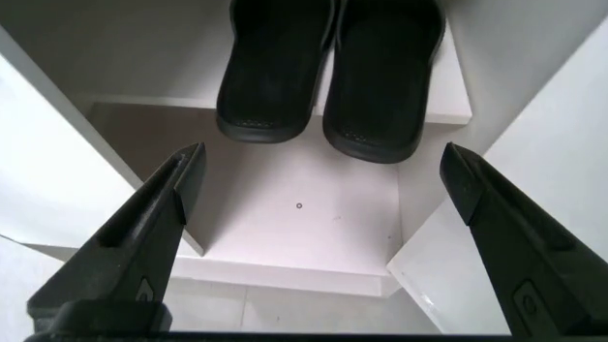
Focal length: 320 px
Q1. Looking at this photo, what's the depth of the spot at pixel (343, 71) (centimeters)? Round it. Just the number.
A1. 21

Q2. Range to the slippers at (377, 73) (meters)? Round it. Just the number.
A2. 0.21

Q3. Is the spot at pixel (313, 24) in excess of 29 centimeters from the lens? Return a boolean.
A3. false

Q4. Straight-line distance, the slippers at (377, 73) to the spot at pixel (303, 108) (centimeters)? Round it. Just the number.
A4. 5

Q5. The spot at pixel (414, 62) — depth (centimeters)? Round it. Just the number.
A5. 21

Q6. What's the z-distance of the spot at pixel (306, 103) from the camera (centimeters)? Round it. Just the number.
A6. 21

